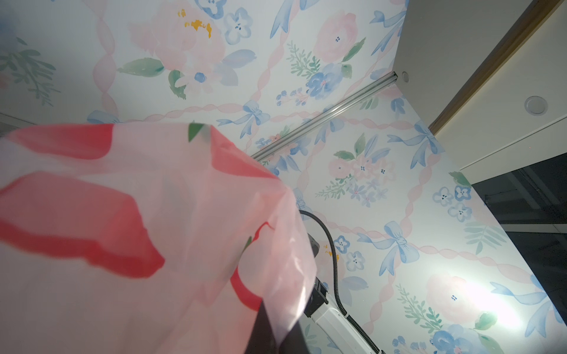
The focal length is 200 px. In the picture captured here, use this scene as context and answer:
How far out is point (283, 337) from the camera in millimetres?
63

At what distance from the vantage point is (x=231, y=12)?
42.6 centimetres

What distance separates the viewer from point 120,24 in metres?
0.368

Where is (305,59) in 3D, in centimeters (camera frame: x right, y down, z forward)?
(7.9, -35.1, 61.3)

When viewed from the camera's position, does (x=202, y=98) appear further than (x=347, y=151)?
No

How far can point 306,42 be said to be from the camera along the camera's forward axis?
565mm

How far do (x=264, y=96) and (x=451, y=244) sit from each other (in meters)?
0.794

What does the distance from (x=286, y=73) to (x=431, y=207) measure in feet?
2.213

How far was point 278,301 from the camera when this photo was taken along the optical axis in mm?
80

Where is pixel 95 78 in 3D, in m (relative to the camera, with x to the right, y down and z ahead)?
(-0.396, -0.205, 0.425)

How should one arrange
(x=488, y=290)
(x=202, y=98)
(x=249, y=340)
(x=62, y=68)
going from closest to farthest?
(x=249, y=340) → (x=62, y=68) → (x=202, y=98) → (x=488, y=290)

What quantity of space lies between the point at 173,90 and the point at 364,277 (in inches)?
33.70

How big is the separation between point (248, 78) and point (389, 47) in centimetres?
53.6

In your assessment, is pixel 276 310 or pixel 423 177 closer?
pixel 276 310

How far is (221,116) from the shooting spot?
677 millimetres

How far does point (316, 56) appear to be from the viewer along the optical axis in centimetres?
62.2

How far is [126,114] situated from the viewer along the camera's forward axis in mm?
525

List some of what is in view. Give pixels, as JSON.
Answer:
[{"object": "film", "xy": [122, 229]}]
